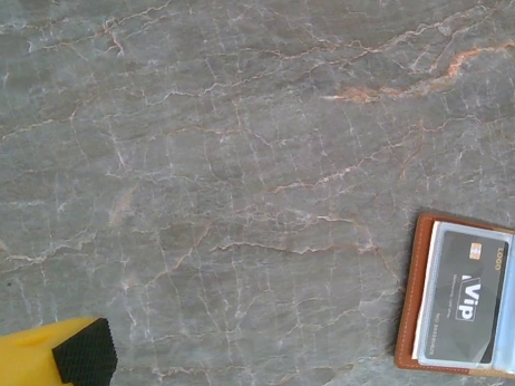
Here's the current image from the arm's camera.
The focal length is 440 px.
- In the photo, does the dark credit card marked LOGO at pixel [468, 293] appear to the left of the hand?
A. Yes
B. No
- B
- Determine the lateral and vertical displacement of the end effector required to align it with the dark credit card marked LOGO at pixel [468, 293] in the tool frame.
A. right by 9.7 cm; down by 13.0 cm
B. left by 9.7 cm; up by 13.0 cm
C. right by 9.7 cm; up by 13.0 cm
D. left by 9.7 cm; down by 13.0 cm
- A
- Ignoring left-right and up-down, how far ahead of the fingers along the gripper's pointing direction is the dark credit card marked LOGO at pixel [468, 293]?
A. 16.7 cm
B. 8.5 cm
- A
